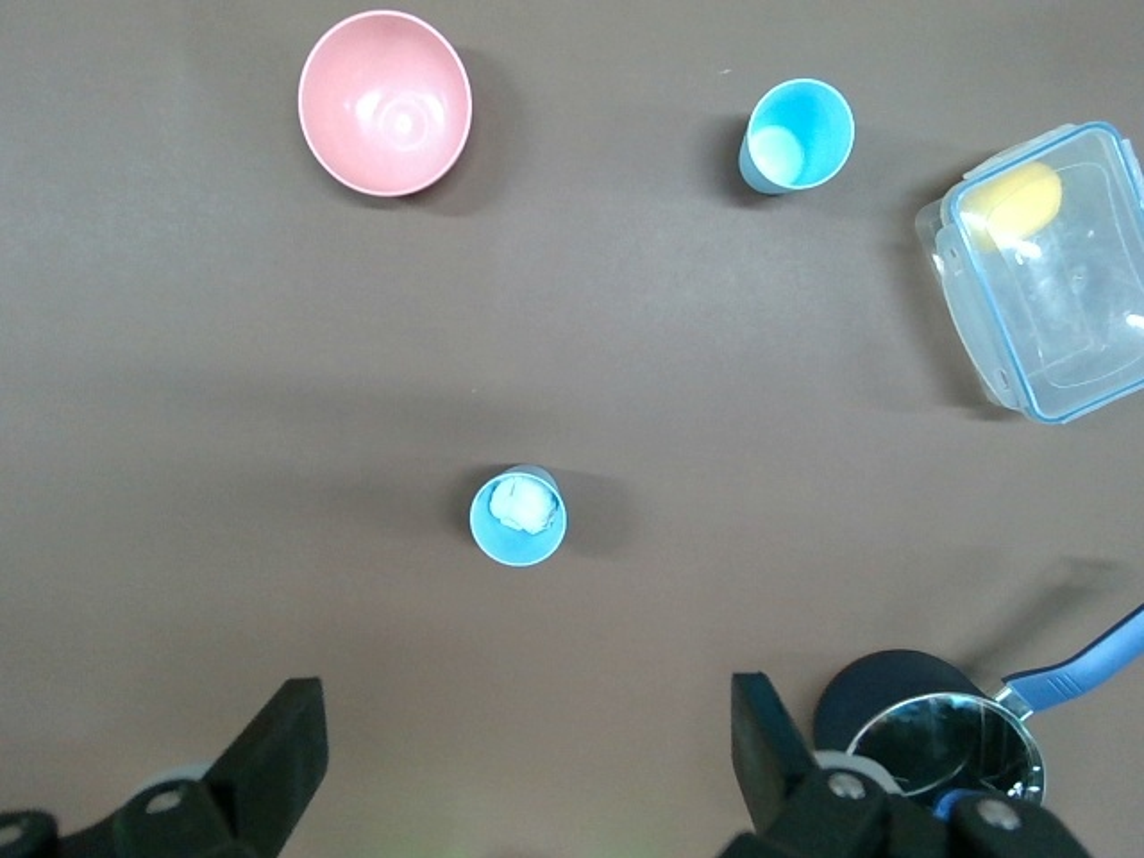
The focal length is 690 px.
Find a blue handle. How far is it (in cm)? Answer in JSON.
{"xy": [1050, 687], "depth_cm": 55.1}
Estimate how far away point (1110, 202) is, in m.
0.510
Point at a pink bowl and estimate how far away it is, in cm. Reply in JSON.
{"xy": [383, 90], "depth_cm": 56.6}
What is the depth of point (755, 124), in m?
0.536
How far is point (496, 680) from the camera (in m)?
0.656
